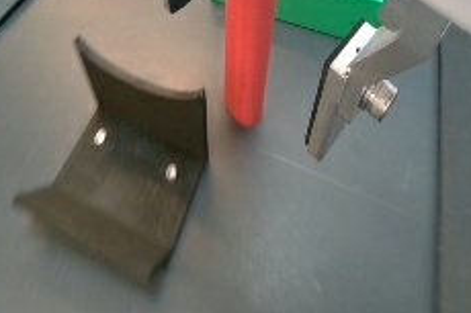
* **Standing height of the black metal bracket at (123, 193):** 2.5 inches
